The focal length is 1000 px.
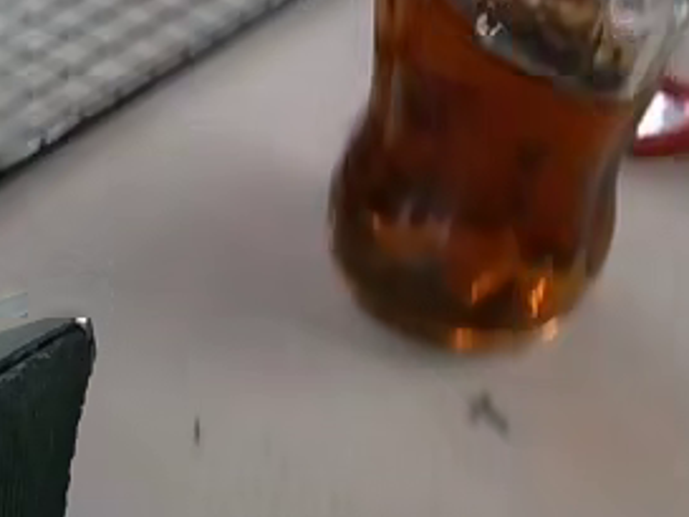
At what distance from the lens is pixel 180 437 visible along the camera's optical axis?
15.7cm

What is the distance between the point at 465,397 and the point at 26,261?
3.21 inches

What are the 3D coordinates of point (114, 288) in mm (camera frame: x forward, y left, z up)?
(179, 41, -5)

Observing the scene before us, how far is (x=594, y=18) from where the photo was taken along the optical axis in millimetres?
150

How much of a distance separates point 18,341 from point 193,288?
0.096 metres

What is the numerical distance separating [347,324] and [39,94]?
0.090m

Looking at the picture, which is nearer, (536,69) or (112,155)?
(536,69)

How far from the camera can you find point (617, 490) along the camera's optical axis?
161 millimetres

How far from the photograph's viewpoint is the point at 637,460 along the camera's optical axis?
0.547ft

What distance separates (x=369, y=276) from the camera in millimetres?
187

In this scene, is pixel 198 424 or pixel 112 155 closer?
pixel 198 424

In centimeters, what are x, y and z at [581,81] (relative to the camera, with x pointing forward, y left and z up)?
(15.8, -3.7, 2.8)

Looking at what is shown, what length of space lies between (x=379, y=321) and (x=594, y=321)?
0.139 ft

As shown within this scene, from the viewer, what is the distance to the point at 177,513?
0.145m

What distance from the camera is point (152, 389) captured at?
163 mm

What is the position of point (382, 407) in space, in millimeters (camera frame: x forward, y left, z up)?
(169, -6, -25)

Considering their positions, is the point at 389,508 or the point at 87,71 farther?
the point at 87,71

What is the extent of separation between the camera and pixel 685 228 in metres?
0.220

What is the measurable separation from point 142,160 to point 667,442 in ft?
0.380

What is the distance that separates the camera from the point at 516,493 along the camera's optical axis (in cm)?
15.8

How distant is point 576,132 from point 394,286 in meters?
0.043
